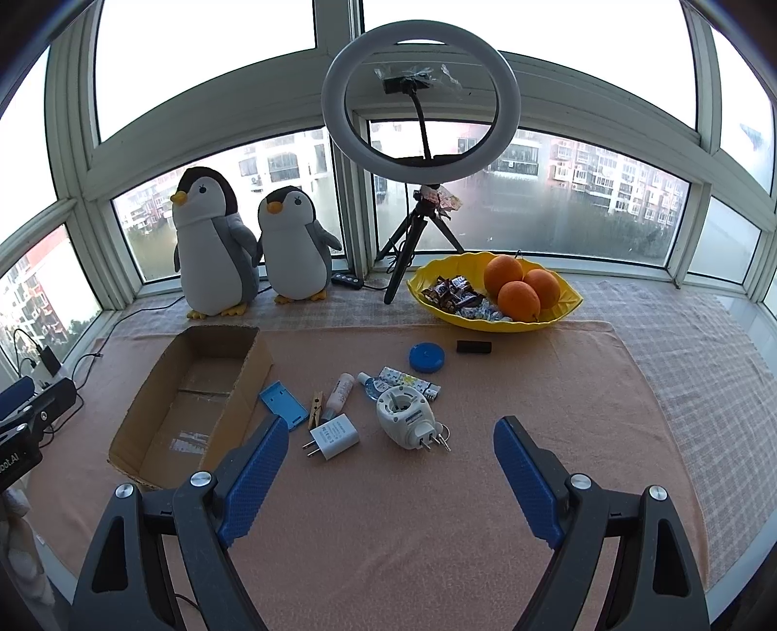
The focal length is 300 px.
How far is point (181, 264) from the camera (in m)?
0.479
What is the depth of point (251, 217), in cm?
55.2
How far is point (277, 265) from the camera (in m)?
0.504
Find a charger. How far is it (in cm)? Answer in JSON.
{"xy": [335, 435], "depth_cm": 31.7}
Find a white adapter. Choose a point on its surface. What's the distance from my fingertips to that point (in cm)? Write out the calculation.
Where the fingertips would meet: at (392, 420), depth ≈ 12.9 cm
White adapter: at (405, 417), depth ≈ 29.9 cm
Ahead = object depth − fingertip depth = 29.9 − 12.9 = 17.0 cm
Right of the fingertips ≈ 1.5 cm
Down from the fingertips ≈ 4.5 cm
Distance = √(ahead² + right² + down²) = √(17.0² + 1.5² + 4.5²) = 17.6 cm
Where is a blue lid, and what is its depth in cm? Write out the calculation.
Pixel: (426, 357)
Opposite edges: (408, 358), (445, 358)
Apparent size = 445 − 408 = 37 px
Physical size ≈ 5.0 cm
Distance = focal length × physical size / apparent size = 300 × 5.0 / 37 = 40.5 cm
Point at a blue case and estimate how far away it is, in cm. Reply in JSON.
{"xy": [284, 404], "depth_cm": 37.3}
